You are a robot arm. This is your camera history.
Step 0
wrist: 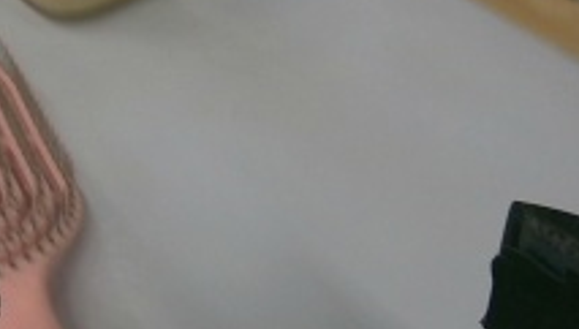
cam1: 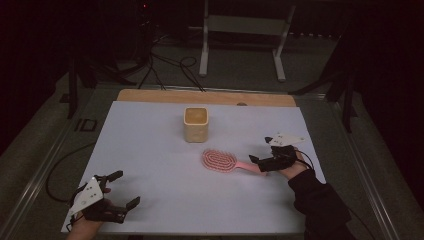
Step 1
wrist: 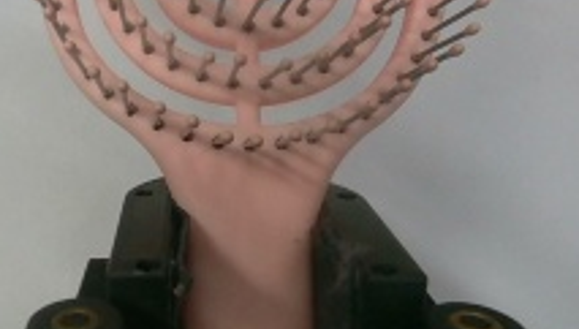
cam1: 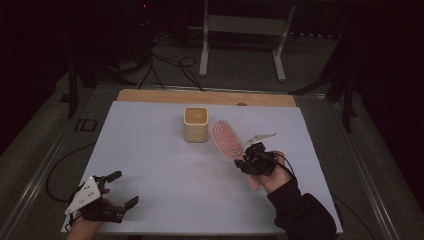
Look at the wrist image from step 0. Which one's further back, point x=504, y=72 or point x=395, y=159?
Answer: point x=504, y=72
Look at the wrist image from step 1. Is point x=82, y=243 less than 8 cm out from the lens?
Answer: no
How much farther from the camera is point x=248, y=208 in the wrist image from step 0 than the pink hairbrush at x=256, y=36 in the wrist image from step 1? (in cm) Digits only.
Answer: 13.7
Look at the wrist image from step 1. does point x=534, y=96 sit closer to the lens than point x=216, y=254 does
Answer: no
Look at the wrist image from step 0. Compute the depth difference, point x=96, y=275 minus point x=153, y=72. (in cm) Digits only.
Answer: -6.9
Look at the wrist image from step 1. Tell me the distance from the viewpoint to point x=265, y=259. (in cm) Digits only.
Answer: 8.0
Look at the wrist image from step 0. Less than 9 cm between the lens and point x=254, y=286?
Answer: no
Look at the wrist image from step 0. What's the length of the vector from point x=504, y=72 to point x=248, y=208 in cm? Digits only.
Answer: 15.9
